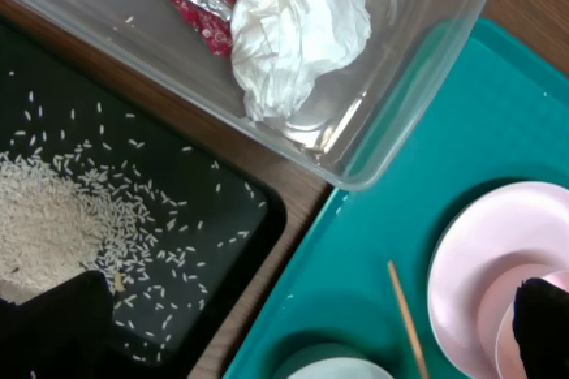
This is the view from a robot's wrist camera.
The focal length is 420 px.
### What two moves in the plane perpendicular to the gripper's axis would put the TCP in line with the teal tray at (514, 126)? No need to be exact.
The alignment correction needed for the teal tray at (514, 126) in the gripper frame is 18 cm right and 8 cm down.

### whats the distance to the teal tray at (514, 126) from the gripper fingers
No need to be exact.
From the fingertips, the distance to the teal tray comes to 35 cm.

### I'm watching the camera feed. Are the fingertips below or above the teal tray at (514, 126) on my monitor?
In the 2D image, the fingertips are below the teal tray at (514, 126).

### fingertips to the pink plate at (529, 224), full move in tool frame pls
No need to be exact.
The hand-frame displacement from the fingertips to the pink plate at (529, 224) is 20 cm right, 16 cm down and 24 cm forward.

